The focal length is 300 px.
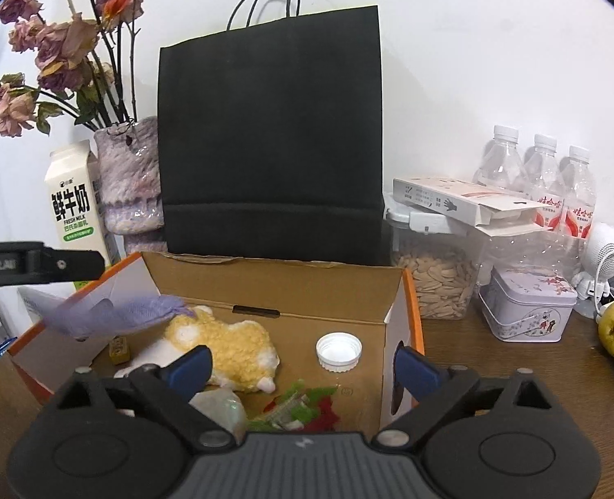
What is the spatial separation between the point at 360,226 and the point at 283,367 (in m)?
0.151

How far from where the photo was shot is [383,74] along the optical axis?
1.078ft

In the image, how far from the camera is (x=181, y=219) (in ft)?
1.105

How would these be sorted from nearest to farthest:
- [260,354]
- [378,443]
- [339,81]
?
[378,443] → [260,354] → [339,81]

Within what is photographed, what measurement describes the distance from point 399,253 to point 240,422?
0.223 m

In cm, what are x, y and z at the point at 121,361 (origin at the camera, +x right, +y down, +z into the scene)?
(-19.0, 10.9, 25.2)

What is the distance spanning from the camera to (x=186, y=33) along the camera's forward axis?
0.348m

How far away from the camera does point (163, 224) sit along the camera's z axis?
36.0 cm

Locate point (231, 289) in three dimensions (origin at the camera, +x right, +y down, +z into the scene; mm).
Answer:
(-87, 45, 342)

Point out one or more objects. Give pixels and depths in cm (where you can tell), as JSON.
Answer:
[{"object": "white bottle cap", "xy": [339, 353], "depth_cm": 25.5}, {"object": "box", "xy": [280, 265], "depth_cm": 31.3}, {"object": "seed jar", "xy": [439, 281], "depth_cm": 29.9}, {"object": "tin", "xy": [529, 310], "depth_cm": 25.2}, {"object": "black paper bag", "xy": [272, 138], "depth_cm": 28.1}, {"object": "red-and-green ornament", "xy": [300, 408]}]

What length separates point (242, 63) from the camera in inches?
10.22

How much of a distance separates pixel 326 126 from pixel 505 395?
25.2 centimetres

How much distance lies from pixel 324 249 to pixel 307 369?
119mm

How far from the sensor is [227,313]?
34.4 cm

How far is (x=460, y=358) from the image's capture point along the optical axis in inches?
10.12

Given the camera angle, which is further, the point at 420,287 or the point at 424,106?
the point at 424,106

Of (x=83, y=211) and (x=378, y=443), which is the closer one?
(x=378, y=443)

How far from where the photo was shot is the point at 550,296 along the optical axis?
0.242 meters
